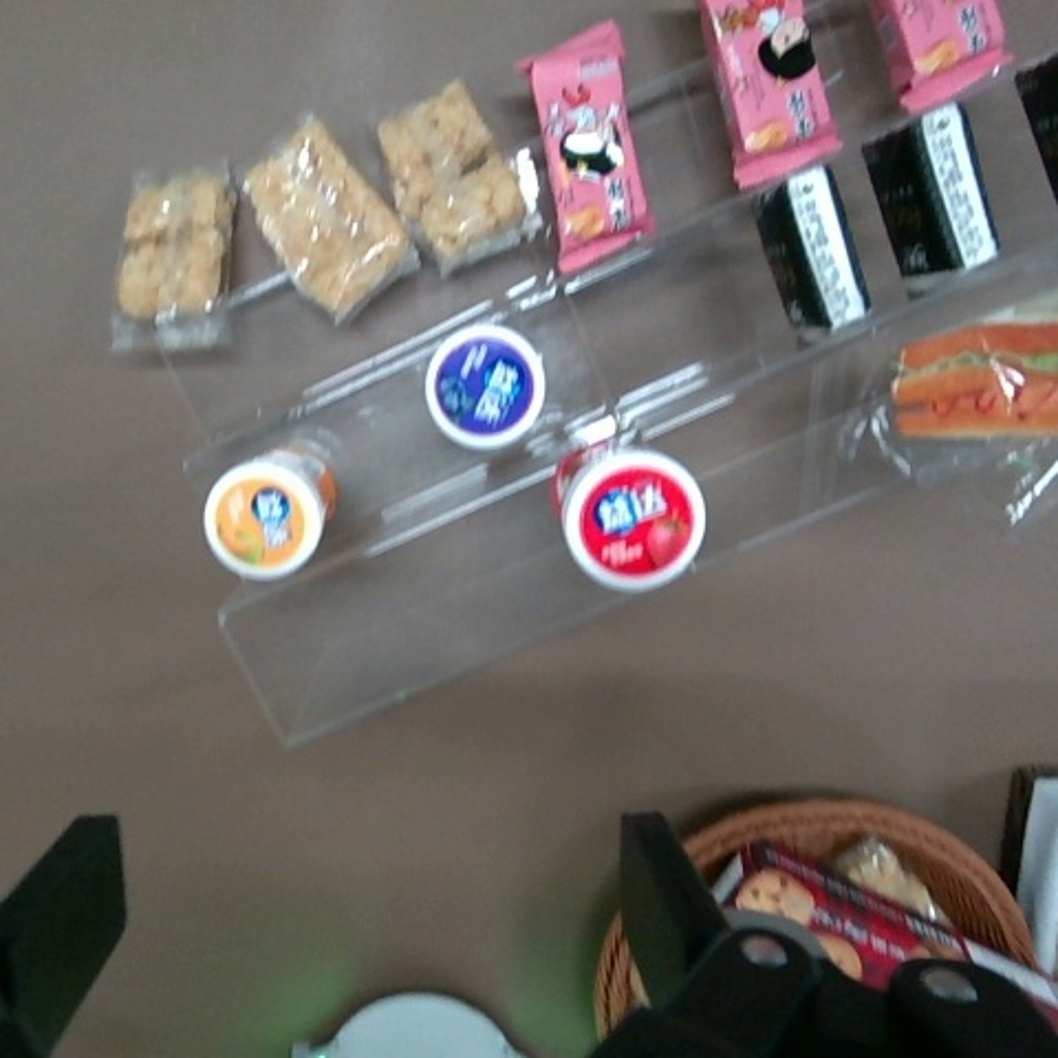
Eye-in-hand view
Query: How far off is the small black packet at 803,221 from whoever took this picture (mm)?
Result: roughly 392 mm
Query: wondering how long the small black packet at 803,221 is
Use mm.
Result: roughly 73 mm
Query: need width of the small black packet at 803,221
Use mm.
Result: roughly 42 mm
